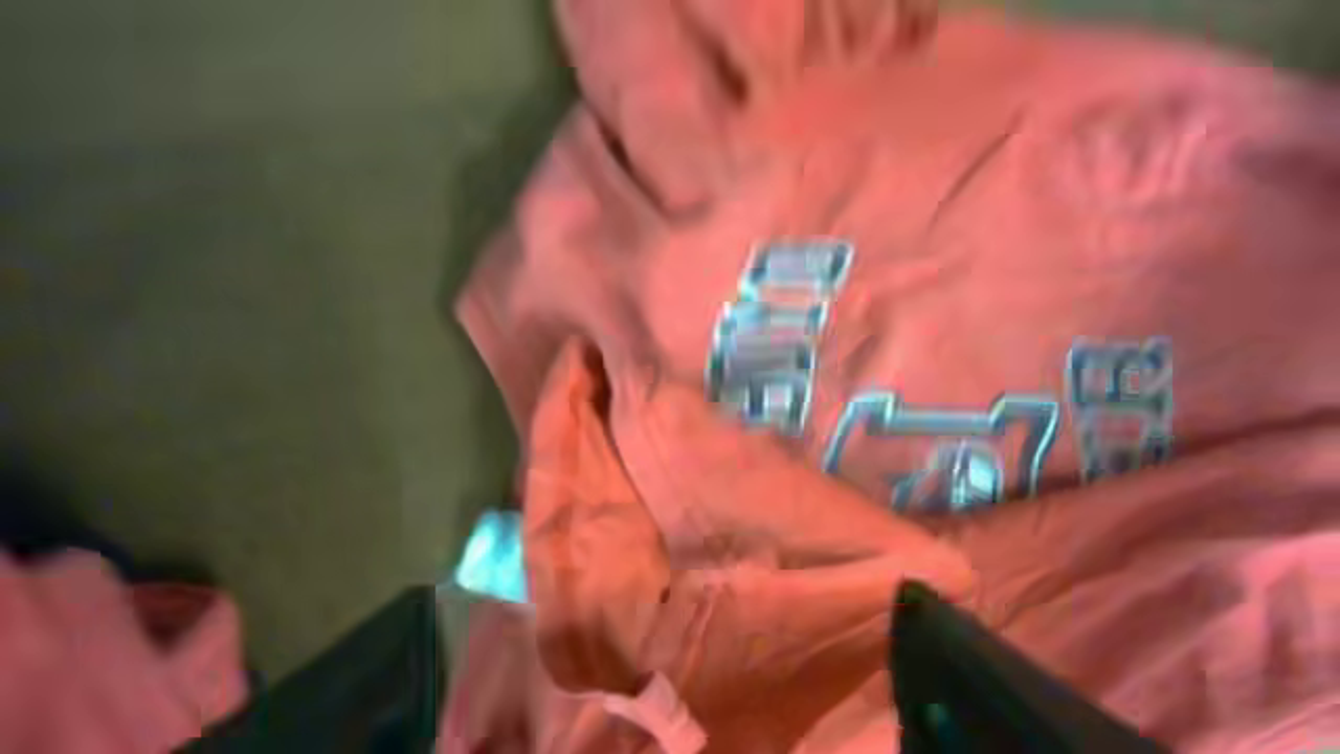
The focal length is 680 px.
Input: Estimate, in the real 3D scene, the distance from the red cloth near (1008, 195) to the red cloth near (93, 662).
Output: My estimate is 0.376 m.
